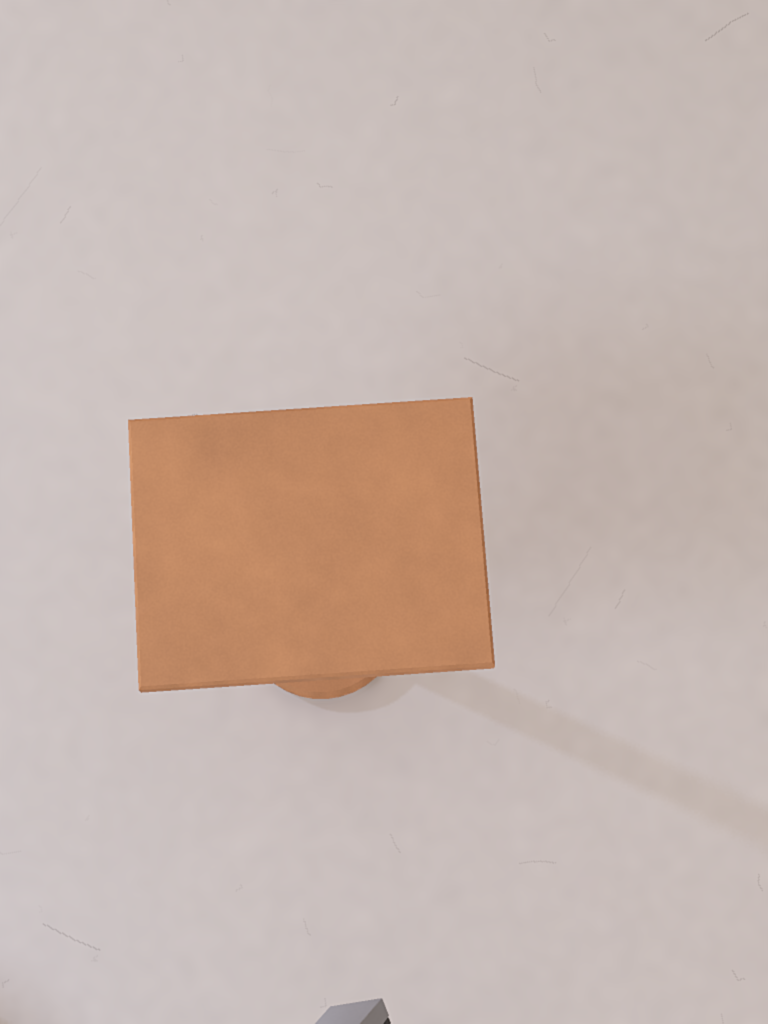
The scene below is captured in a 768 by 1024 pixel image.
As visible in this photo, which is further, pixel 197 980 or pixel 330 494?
pixel 197 980

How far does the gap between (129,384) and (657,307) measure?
0.723ft

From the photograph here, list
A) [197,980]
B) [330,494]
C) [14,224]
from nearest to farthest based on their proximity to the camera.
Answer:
[330,494]
[197,980]
[14,224]

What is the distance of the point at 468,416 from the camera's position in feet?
2.05

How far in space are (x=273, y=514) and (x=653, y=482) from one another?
0.21 m

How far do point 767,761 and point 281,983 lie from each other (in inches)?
8.16

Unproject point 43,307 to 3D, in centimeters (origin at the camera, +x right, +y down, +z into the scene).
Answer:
(-14.1, -8.5, 78.8)

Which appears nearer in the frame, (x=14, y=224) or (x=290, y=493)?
(x=290, y=493)

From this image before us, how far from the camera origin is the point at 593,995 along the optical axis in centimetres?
72.4

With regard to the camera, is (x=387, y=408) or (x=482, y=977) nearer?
(x=387, y=408)

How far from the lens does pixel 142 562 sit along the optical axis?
2.009 feet

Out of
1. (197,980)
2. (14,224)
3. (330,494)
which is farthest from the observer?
(14,224)

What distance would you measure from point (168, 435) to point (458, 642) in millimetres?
117

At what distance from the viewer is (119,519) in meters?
0.77

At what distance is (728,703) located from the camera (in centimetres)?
75.0

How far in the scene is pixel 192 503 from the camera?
2.025 feet

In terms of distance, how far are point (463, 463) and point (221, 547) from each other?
0.08m

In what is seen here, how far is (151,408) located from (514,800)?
0.708 ft

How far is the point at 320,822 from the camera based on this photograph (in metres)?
0.74

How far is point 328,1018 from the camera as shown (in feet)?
1.67

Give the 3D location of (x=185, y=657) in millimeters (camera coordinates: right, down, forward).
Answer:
(-63, 46, 605)

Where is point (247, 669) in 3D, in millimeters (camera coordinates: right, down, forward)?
(-43, 50, 604)

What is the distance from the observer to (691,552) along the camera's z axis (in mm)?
765
